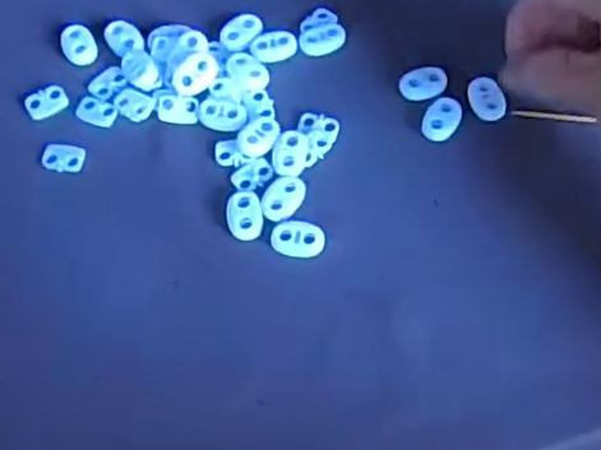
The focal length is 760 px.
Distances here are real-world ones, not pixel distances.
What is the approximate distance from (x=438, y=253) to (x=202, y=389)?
11.4cm

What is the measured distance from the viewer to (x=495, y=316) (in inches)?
12.41

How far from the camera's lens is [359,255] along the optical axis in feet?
1.053

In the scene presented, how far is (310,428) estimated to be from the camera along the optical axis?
30.2cm

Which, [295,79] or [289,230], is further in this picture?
[295,79]

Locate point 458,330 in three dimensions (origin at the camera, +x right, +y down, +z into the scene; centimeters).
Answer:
(6.6, 4.4, 31.3)

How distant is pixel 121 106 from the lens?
35.9cm

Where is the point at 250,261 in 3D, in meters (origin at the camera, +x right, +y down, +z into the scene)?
(-0.021, 0.016, 0.323)

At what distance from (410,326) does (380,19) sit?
0.153 meters

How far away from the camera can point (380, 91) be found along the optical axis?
0.354m

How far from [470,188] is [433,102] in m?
0.045

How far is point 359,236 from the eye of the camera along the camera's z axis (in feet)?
1.062

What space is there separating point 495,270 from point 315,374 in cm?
8.8

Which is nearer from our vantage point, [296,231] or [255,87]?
[296,231]

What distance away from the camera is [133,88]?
0.362m

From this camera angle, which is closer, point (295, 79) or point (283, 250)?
point (283, 250)

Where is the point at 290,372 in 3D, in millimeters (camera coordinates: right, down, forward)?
(-4, 60, 306)

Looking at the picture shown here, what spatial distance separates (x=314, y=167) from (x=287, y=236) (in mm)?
36

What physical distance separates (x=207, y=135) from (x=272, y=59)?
0.050 meters

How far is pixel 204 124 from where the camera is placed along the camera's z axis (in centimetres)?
35.1

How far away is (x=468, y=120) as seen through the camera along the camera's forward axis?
0.343m
